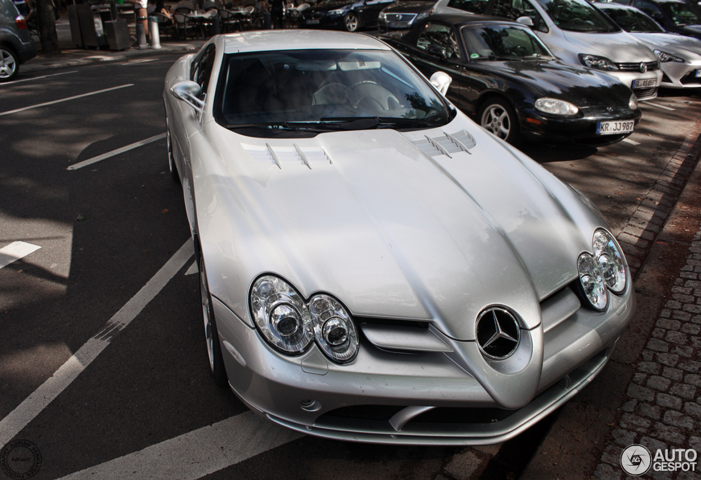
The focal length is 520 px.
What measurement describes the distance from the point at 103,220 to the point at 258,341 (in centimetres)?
306

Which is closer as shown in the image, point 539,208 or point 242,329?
point 242,329

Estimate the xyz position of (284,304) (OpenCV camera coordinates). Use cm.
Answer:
(-25, 24, 196)

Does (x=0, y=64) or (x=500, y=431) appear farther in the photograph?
(x=0, y=64)

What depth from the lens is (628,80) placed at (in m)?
7.78

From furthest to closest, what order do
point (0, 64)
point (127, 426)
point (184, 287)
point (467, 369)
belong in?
1. point (0, 64)
2. point (184, 287)
3. point (127, 426)
4. point (467, 369)

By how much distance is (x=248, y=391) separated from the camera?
6.73 ft

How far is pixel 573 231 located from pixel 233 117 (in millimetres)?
2015

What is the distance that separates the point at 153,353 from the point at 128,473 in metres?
0.80

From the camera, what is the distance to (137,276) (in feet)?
11.8

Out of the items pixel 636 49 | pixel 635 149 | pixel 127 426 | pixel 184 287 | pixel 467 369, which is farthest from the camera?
pixel 636 49

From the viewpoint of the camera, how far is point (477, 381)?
1.89m

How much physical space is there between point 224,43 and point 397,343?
2.88 metres

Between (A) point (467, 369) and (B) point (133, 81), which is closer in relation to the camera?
(A) point (467, 369)

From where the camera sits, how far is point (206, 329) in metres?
2.63

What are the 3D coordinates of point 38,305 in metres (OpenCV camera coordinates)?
(-1.96, 0.41, 3.26)

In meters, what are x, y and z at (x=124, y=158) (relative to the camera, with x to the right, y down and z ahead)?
(-2.55, -0.92, 5.86)

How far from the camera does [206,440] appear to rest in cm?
231

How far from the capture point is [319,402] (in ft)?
6.22

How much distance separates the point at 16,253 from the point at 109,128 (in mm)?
3467

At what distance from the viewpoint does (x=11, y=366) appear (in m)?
2.73

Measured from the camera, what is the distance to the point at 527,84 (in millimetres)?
5762

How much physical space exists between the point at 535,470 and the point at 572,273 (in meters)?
0.84
